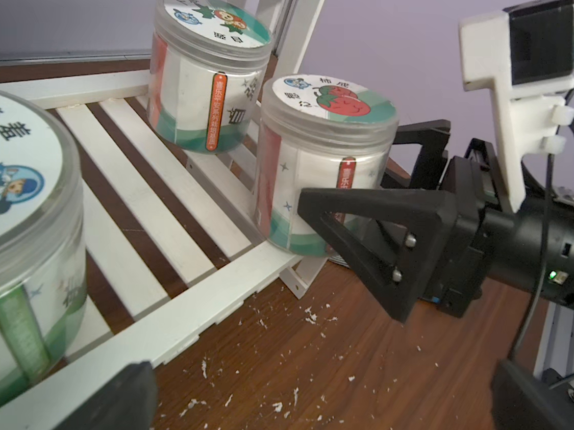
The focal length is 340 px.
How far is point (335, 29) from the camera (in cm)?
72.0
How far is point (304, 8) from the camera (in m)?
0.264
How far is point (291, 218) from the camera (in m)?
0.210
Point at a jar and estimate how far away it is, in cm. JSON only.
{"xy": [329, 123], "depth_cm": 18.3}
